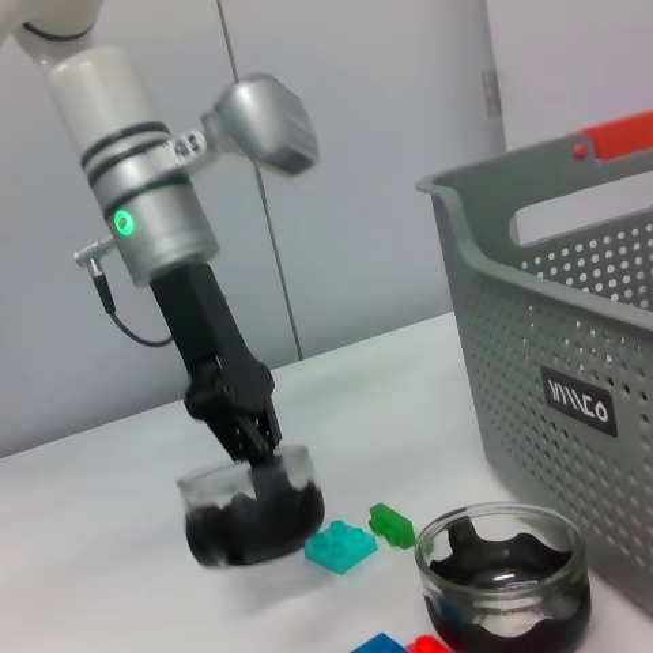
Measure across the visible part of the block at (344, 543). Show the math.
Physical size ≈ 3.5 cm
Endpoints: (317, 563), (362, 530)
Apparent size = √((362 − 317)² + (563 − 530)²) = 56 px
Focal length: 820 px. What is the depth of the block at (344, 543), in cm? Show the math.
Distance = focal length × physical size ÷ apparent size = 820 × 3.5 ÷ 56 = 51.2 cm
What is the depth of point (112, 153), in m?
0.47
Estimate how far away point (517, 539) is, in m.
0.43
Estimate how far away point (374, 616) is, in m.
0.44
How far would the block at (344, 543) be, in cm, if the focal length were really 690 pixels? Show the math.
Distance = focal length × physical size ÷ apparent size = 690 × 3.5 ÷ 56 = 43.1 cm
